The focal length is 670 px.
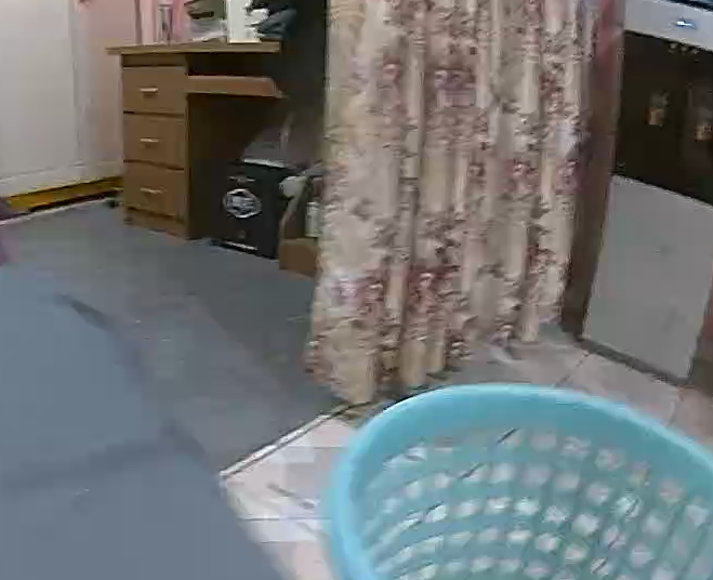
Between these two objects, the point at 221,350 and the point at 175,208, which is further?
the point at 175,208

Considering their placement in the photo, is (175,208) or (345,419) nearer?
(345,419)

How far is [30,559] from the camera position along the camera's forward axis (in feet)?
0.748

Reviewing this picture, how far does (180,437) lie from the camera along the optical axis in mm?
333

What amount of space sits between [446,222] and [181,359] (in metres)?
0.688

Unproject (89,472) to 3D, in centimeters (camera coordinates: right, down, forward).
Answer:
(-12.5, 8.5, 28.8)

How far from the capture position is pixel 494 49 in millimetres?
1322

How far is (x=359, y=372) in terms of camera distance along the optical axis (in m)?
1.289

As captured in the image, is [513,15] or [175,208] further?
[175,208]

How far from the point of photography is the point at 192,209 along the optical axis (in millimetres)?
2427

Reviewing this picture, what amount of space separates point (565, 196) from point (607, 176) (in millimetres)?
388

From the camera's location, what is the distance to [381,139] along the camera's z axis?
1.139 meters

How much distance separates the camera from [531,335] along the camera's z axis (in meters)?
1.710

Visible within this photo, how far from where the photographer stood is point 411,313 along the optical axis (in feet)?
4.413

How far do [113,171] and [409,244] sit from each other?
89.56 inches

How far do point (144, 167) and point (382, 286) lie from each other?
5.245ft

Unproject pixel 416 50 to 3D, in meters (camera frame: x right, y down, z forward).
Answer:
(0.125, -0.423, 1.135)
